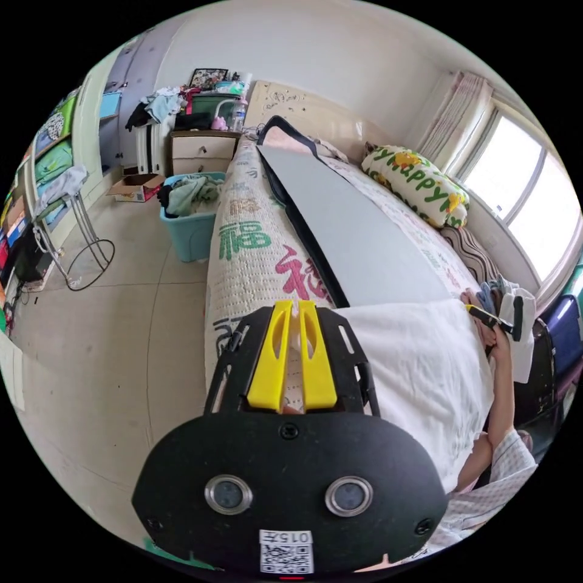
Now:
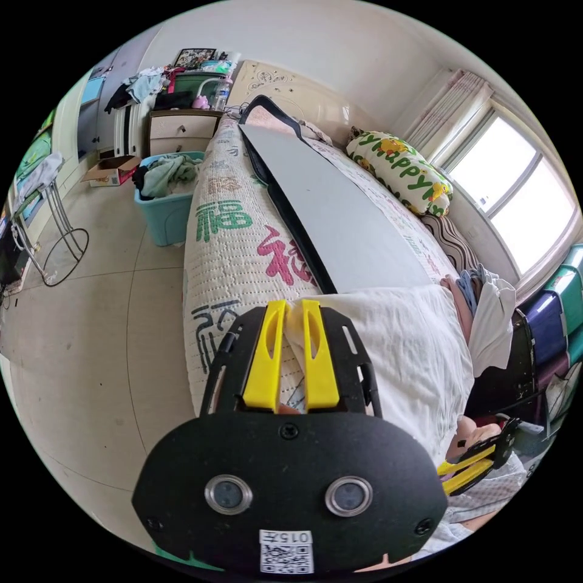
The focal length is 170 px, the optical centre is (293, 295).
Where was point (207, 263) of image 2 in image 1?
[229, 280]
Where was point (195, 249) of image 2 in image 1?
[218, 267]
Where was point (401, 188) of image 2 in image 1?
[418, 201]
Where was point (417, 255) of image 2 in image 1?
[436, 269]
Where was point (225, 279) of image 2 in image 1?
[245, 294]
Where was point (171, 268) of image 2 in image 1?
[195, 282]
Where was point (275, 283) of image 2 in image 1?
[291, 300]
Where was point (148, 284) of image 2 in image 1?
[172, 297]
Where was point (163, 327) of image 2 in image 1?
[184, 338]
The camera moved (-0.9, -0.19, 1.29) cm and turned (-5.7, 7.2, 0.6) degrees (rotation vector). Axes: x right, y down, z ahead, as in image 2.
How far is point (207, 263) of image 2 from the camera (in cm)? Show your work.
Match in image 1: (229, 280)
Lens distortion: too large to triangulate
Depth by eye ≈ 21.2 cm
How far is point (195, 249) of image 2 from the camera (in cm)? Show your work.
Match in image 1: (218, 267)
Lens distortion: too large to triangulate
Depth by eye ≈ 22.7 cm
